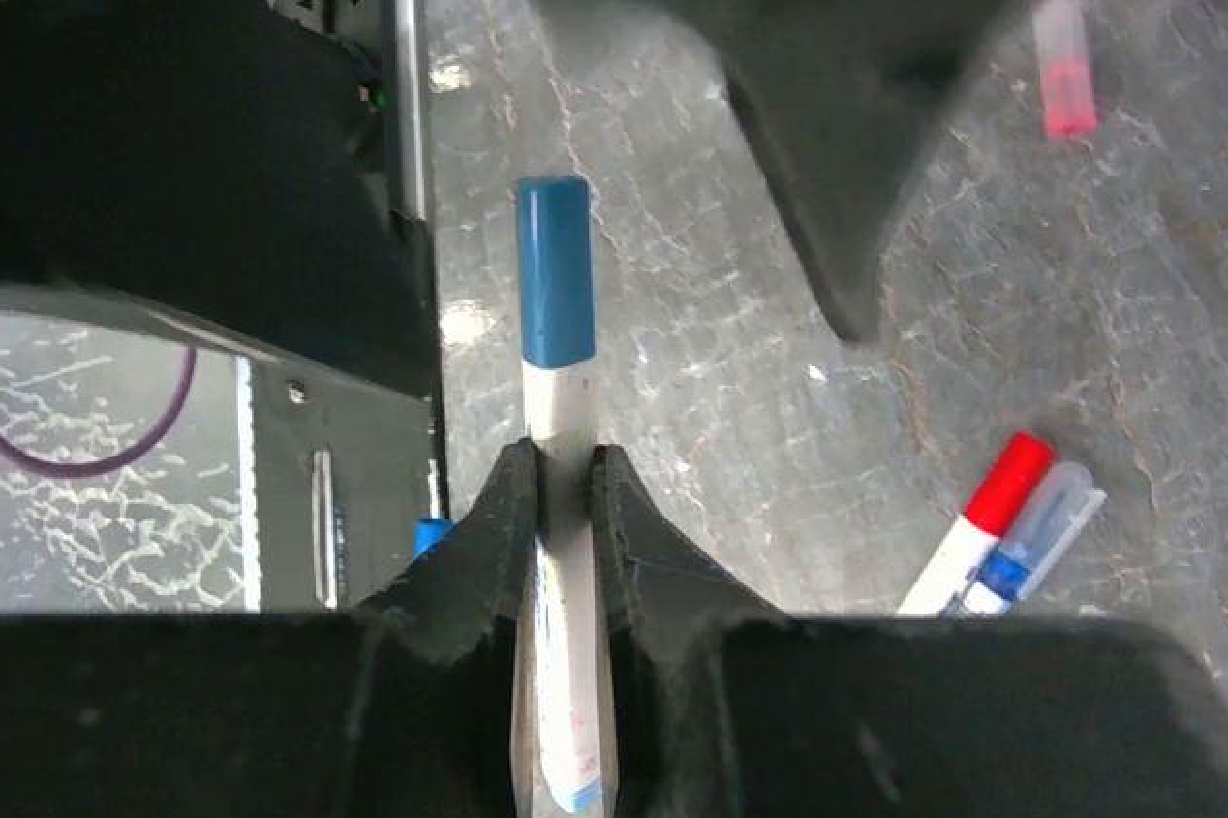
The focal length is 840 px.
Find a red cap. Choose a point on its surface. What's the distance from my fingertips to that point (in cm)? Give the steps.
Where the fingertips would meet: pixel (569, 461), depth ≈ 15.0 cm
Red cap: pixel (1025, 460), depth ≈ 24.1 cm
Forward = object depth − fingertip depth = 24.1 − 15.0 = 9.1 cm
Right of the fingertips ≈ 13.1 cm
Down from the fingertips ≈ 1.0 cm
Total distance = √(forward² + right² + down²) = √(9.1² + 13.1² + 1.0²) = 16.0 cm
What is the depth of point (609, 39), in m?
0.33
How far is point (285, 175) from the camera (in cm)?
12.8
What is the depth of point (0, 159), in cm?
9.1
